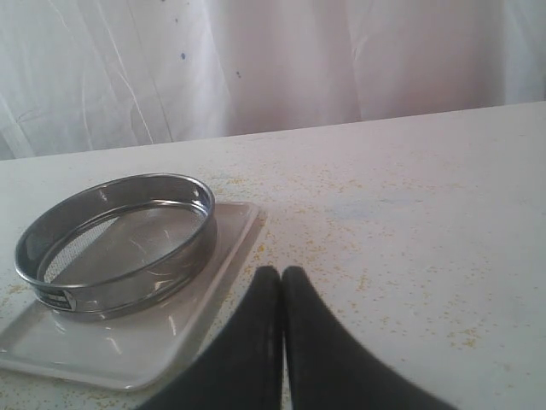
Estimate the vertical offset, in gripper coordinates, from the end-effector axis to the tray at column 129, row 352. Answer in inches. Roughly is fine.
Move the gripper 7 in down.
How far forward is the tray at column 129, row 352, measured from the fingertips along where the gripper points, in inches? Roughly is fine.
The tray at column 129, row 352: 7 in.
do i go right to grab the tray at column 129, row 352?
No
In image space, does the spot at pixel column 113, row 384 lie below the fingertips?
Yes.
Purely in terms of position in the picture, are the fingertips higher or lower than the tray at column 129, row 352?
The fingertips are higher in the picture.
